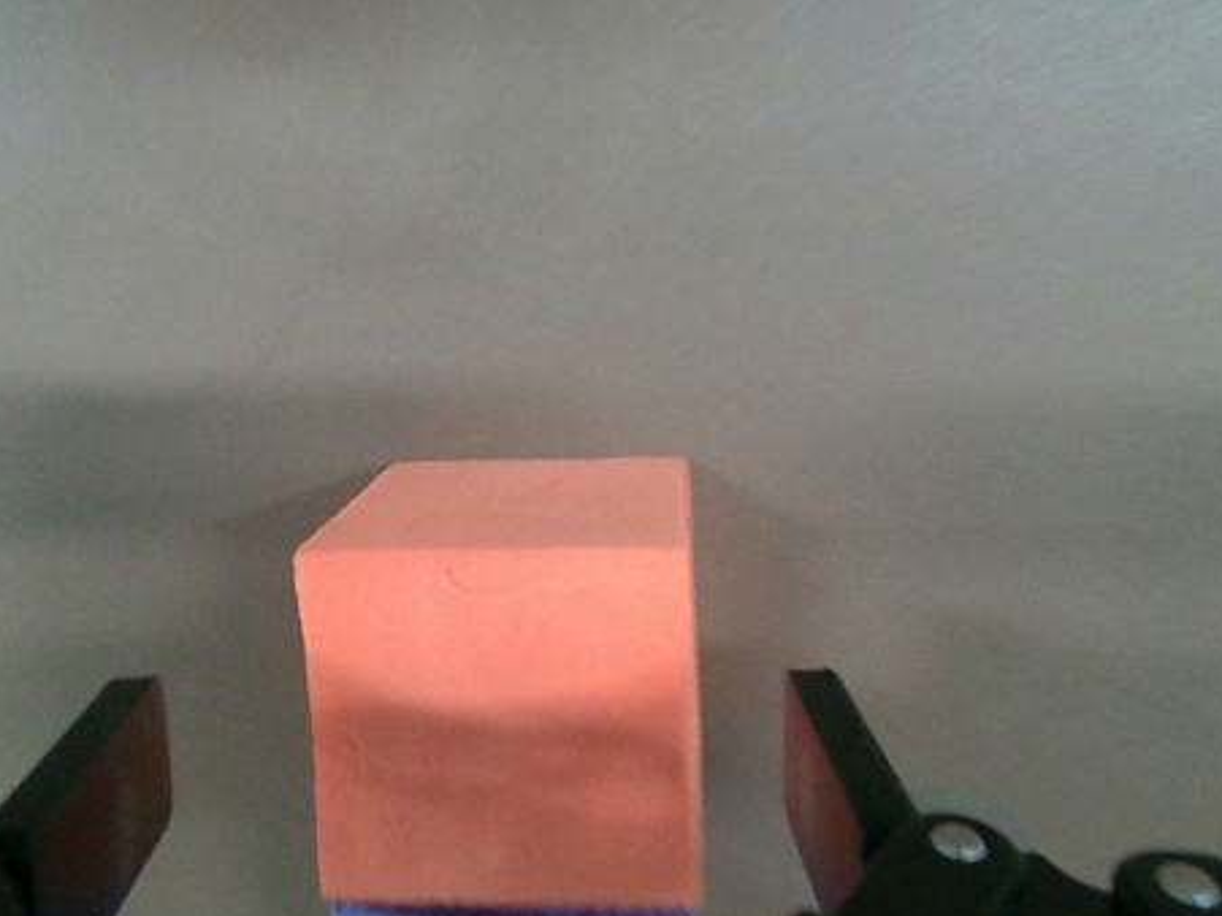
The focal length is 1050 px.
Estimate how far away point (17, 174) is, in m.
0.23
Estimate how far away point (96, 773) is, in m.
0.12
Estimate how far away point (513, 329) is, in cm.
21.5
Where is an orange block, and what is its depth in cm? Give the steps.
Position in the image: (497, 611)
Edges: (309, 694), (693, 679)
Span in the image = √((693 − 309)² + (694 − 679)²) = 384 px
Actual span ≈ 6.1 cm
Distance = focal length × actual span / span in the image = 1050 × 6.1 / 384 = 16.7 cm
